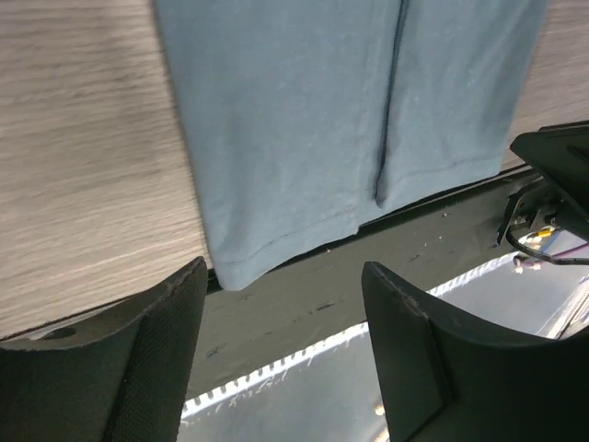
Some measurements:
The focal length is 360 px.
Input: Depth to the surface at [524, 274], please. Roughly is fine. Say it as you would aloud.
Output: Forty-nine centimetres
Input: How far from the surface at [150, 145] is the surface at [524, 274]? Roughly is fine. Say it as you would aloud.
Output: Fifty-one centimetres
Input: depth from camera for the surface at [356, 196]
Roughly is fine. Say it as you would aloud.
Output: Twenty-five centimetres
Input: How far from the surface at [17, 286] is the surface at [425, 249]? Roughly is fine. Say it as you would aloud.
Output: Thirty centimetres
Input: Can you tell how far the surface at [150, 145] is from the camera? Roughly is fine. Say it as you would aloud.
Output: Seventeen centimetres
